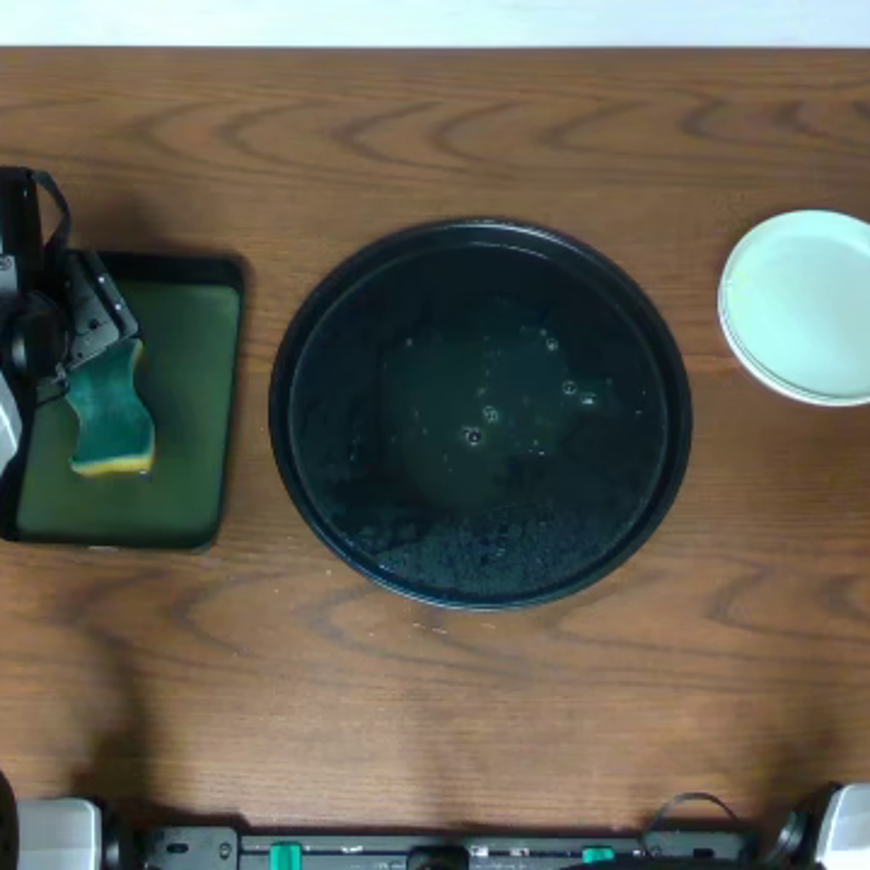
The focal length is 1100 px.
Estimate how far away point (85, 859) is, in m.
0.659
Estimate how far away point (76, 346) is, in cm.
73.9
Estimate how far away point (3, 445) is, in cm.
55.2
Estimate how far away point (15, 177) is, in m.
0.624
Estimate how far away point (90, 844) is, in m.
0.666
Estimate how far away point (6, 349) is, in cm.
55.8
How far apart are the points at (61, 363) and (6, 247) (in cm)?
13.4
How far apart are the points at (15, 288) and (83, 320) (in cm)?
12.8
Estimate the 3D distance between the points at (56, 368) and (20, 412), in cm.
17.0
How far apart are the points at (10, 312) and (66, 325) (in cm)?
14.1
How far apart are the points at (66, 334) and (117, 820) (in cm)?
31.9
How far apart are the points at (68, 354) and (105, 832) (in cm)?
30.9
